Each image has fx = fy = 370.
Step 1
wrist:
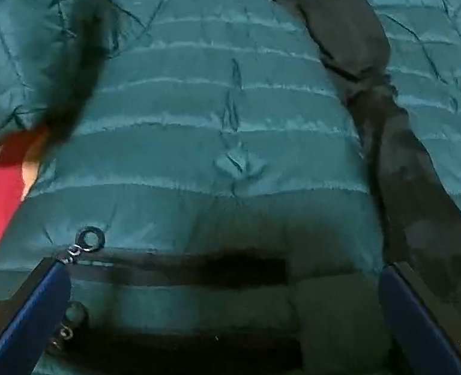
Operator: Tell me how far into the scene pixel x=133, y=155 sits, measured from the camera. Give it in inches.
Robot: 8.3
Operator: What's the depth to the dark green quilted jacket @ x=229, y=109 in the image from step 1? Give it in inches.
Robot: 9.6
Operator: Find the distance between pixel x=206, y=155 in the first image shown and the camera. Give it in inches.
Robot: 8.4
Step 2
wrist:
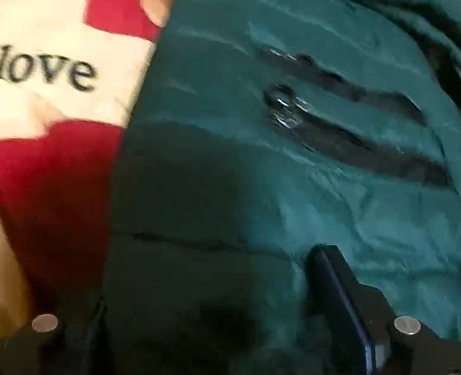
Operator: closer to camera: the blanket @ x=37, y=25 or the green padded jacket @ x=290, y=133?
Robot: green padded jacket
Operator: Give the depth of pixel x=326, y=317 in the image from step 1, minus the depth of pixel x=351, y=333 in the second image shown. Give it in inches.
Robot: 2.9
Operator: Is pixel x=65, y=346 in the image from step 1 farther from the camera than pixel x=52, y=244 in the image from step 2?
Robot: yes
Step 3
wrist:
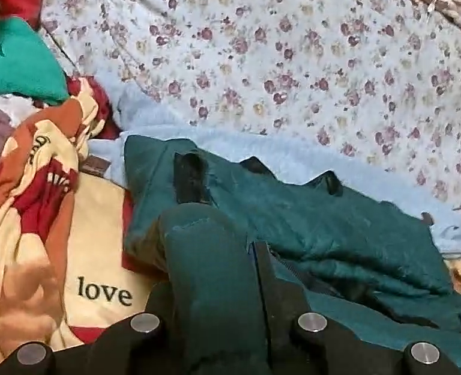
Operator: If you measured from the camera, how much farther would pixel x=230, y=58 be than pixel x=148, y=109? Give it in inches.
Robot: 4.1
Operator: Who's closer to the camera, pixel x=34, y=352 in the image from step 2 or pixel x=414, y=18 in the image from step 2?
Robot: pixel x=34, y=352 in the image from step 2
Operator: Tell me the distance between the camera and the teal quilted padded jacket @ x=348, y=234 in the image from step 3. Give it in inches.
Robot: 15.7
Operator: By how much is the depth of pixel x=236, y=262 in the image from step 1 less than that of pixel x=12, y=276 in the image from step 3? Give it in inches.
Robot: 4.0
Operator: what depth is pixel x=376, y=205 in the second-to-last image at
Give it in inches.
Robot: 5.6
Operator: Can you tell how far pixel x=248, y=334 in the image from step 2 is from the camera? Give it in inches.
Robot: 3.9
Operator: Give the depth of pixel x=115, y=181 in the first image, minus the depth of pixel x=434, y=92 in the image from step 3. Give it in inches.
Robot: -22.4
